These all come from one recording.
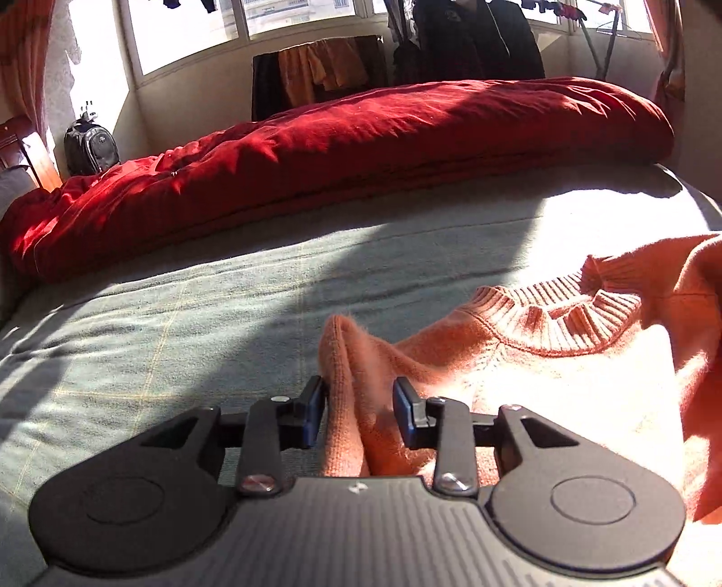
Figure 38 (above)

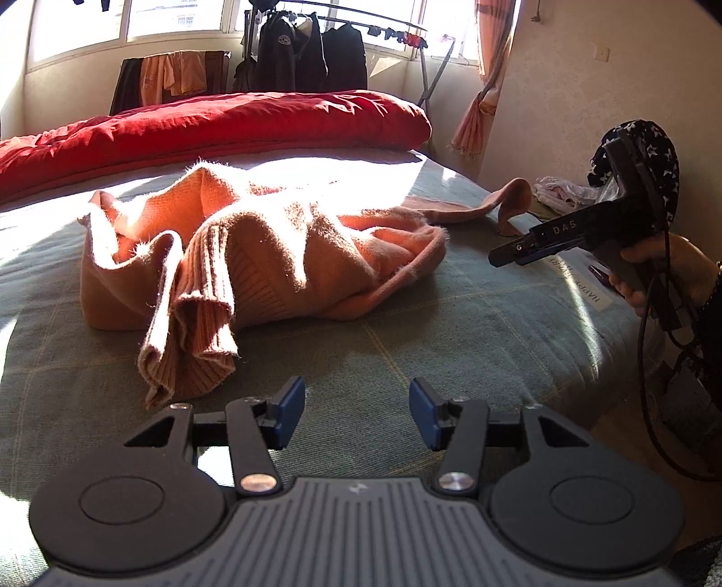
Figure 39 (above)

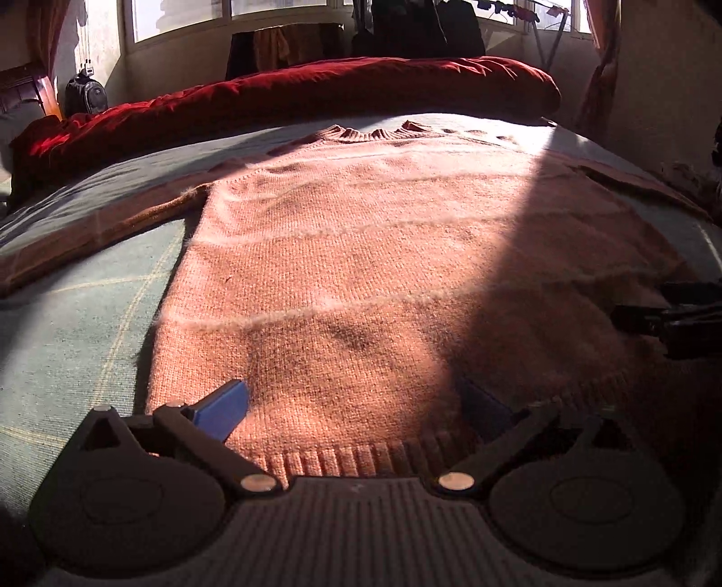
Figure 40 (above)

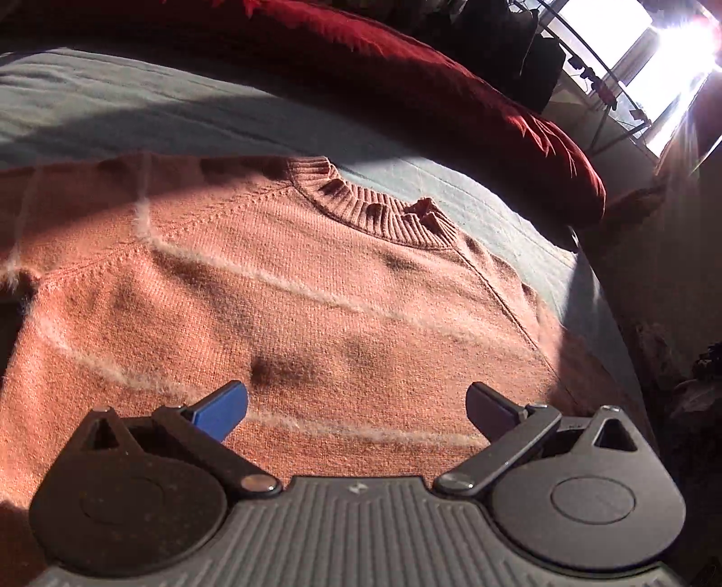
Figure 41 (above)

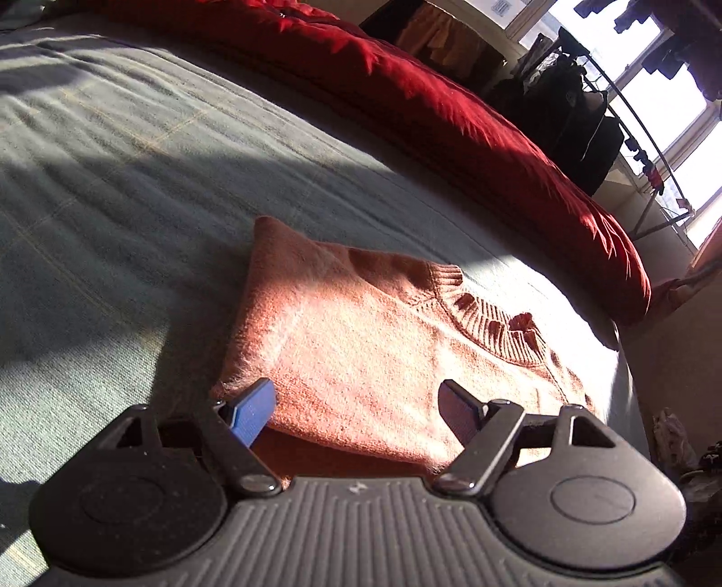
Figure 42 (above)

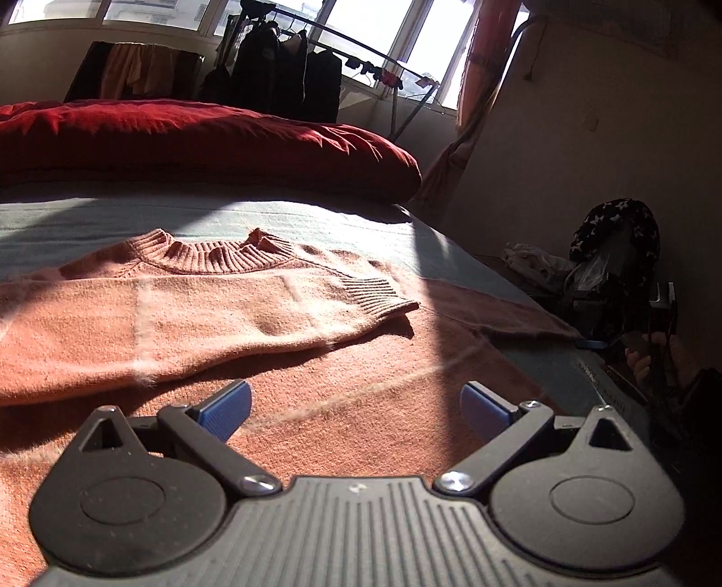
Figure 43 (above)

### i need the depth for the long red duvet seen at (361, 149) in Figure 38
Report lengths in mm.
484 mm.

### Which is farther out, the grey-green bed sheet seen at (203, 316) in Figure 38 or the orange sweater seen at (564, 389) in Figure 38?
The grey-green bed sheet.

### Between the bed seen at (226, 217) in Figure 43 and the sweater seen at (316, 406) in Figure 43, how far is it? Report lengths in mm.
360 mm.

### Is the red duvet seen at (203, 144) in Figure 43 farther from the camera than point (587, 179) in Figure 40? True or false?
True.

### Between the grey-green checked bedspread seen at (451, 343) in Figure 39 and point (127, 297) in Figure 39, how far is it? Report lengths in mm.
276 mm.

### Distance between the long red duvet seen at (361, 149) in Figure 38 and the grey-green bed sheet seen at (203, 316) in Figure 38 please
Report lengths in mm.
339 mm.

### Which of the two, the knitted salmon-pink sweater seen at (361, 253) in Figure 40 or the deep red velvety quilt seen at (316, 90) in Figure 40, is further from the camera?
The deep red velvety quilt.

